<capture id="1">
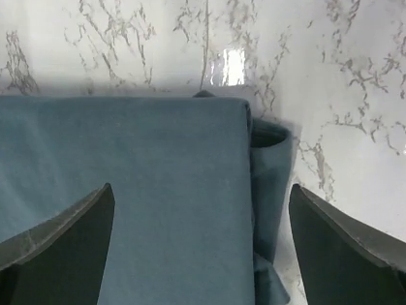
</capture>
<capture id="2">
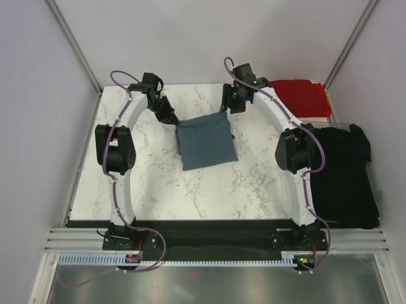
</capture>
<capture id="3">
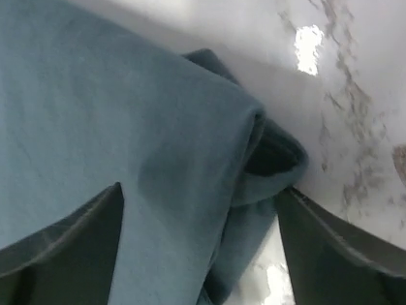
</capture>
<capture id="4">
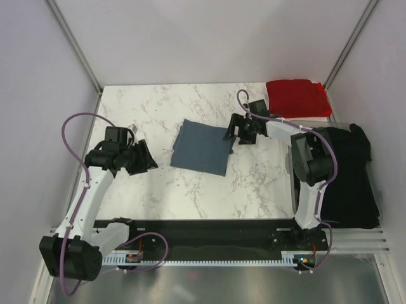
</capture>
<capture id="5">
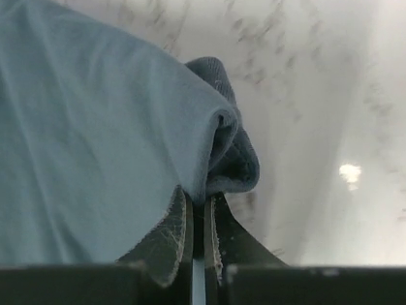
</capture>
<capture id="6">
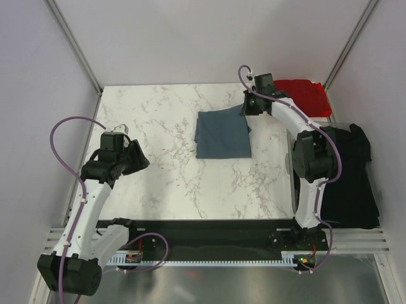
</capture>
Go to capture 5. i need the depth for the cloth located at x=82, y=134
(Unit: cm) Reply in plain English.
That's 25 cm.
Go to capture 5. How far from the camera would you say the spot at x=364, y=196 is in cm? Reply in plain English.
Approximately 23 cm.
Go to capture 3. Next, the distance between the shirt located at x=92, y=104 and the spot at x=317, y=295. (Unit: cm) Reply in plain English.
~12 cm
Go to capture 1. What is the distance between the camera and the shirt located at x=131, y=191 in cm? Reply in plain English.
Estimated at 24 cm.
